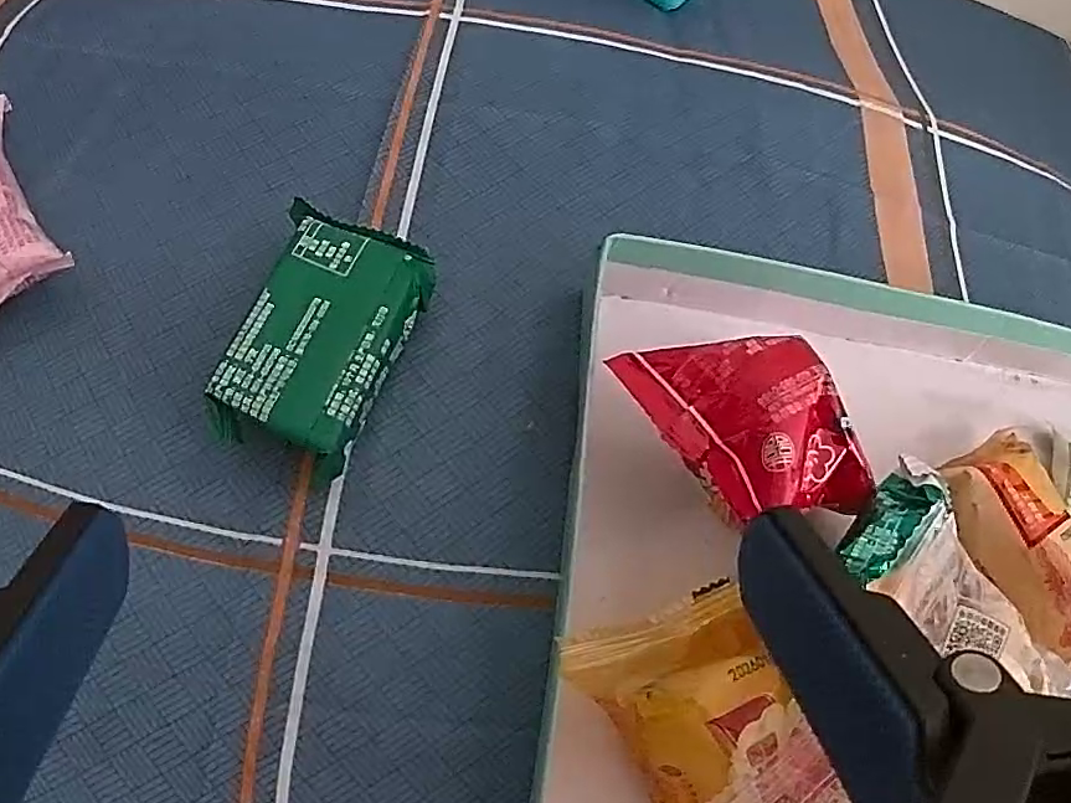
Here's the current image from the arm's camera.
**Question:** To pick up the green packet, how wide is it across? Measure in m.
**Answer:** approximately 0.044 m

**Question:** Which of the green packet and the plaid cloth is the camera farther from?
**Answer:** the plaid cloth

